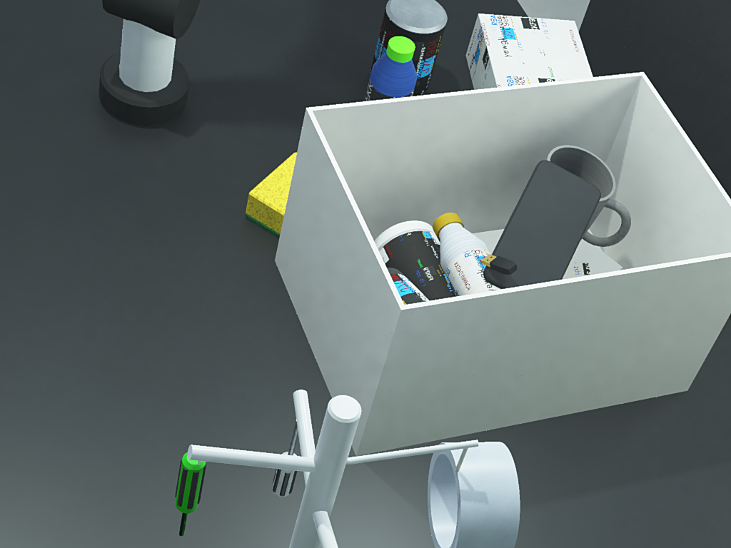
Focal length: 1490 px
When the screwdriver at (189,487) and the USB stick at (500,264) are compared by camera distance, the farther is the USB stick.
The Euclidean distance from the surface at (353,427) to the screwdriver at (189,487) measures fourteen centimetres.
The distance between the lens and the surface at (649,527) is one hundred forty-five centimetres.
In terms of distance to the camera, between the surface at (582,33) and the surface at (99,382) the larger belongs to the surface at (582,33).
